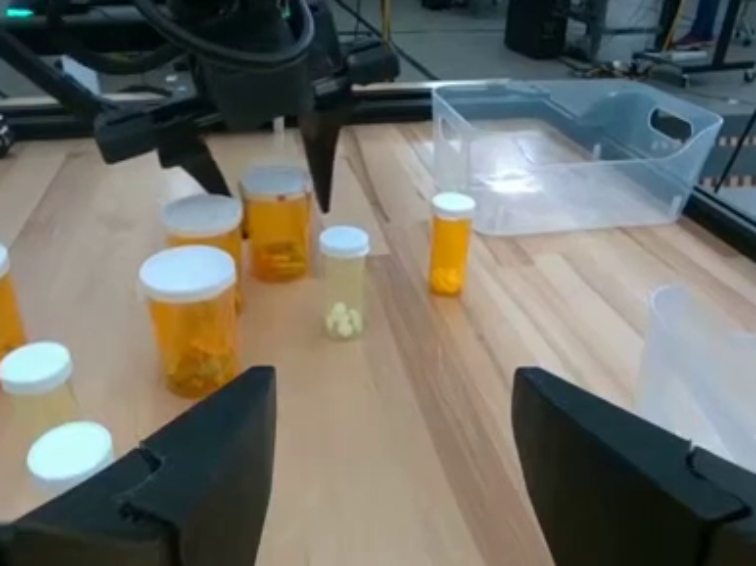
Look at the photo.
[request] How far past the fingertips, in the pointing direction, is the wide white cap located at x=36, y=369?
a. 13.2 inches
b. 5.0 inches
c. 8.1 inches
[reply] b
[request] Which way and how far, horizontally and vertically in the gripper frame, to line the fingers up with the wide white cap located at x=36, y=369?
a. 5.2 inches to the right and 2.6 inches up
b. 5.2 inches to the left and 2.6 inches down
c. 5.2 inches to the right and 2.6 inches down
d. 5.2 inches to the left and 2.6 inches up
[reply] b
